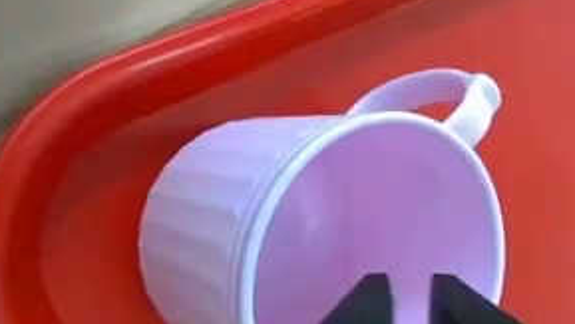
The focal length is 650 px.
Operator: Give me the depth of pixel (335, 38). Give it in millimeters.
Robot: 262
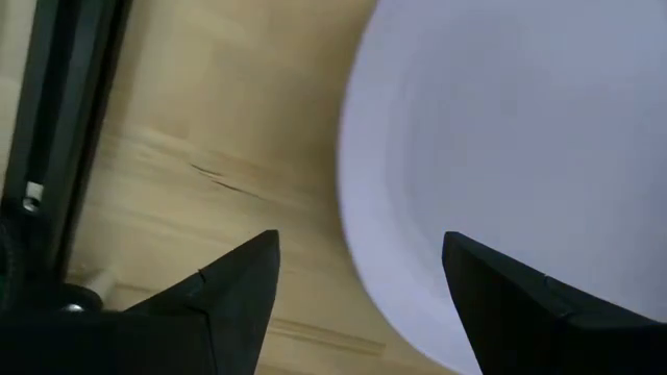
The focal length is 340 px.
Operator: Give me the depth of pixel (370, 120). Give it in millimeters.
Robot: 141
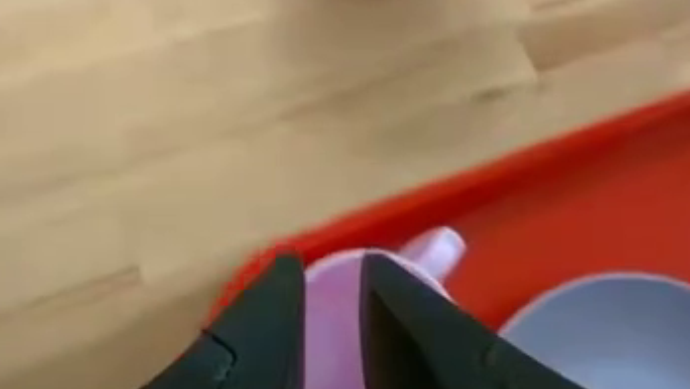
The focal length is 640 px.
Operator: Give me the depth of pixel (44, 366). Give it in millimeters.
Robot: 314
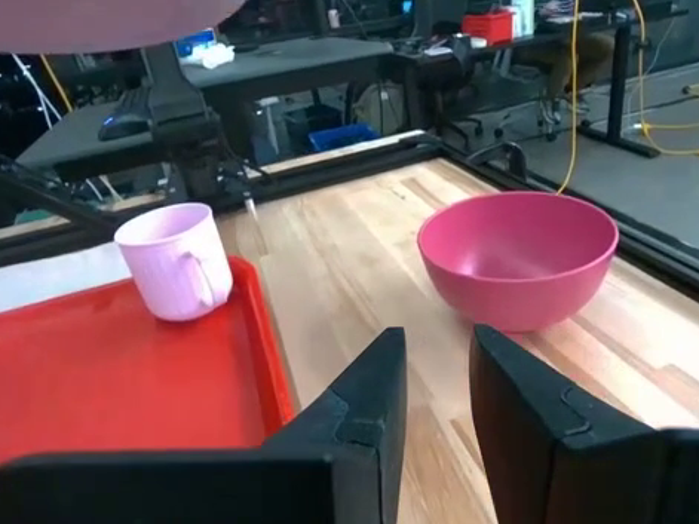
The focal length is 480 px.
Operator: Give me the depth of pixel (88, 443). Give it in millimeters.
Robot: 353
